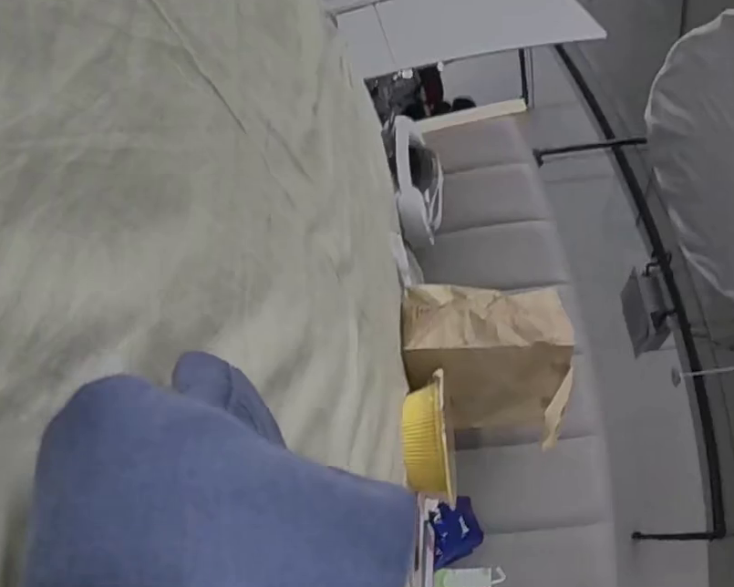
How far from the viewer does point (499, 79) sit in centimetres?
838.3

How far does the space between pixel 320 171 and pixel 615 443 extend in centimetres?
688.1

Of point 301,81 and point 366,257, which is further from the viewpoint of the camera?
point 366,257

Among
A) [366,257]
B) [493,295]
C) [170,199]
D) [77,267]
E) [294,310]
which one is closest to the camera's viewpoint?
[77,267]

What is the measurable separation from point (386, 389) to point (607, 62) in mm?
8552

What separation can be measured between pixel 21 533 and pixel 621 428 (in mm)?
7226

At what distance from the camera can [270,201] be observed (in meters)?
0.28

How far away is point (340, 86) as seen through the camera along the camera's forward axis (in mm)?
724

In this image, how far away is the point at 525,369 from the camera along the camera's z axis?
0.73m

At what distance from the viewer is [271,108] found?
1.079 feet

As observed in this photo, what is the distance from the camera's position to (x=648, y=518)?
5.51 meters

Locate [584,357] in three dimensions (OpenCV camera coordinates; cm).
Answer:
(44.9, 10.9, 102.0)

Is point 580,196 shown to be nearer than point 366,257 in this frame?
No

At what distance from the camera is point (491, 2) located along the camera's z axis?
298.0cm

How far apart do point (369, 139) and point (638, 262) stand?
7.54 meters

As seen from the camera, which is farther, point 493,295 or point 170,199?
point 493,295

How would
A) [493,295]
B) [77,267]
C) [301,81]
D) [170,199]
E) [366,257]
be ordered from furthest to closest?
1. [493,295]
2. [366,257]
3. [301,81]
4. [170,199]
5. [77,267]

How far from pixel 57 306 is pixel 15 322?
0.01 meters

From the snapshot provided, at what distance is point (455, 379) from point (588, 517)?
1.361 feet

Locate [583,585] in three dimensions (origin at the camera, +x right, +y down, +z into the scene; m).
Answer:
(0.430, 0.490, 0.813)

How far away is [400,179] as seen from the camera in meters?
1.03

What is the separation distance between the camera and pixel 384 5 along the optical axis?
10.710 ft

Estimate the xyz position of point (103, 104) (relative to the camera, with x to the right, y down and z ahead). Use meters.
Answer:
(-0.075, -0.062, 0.139)
